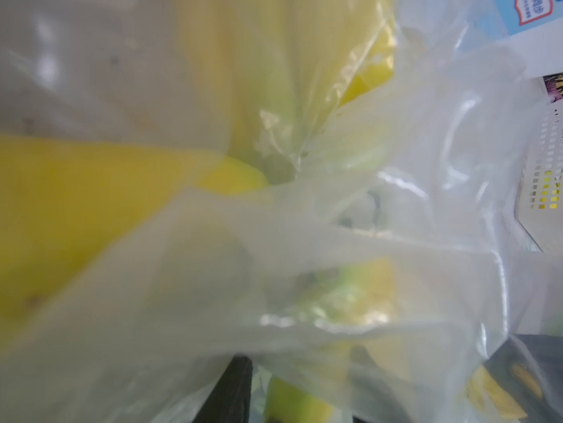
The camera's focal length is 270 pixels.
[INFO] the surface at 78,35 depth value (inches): 4.4
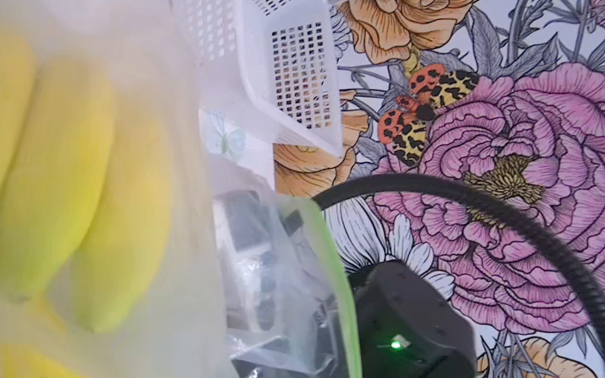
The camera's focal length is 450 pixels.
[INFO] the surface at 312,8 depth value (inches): 29.8
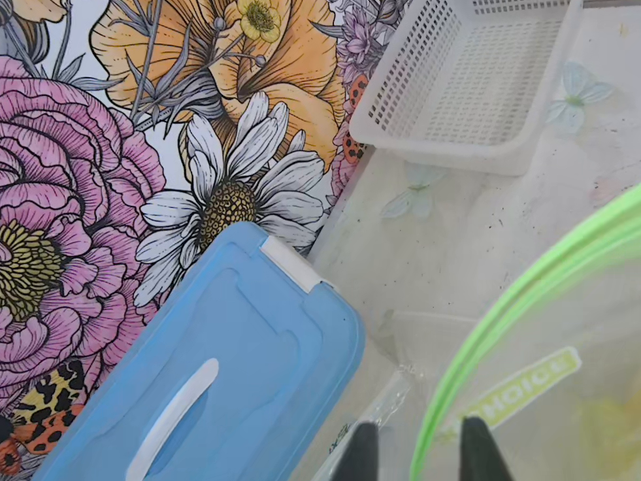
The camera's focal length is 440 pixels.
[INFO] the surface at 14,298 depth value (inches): 20.2
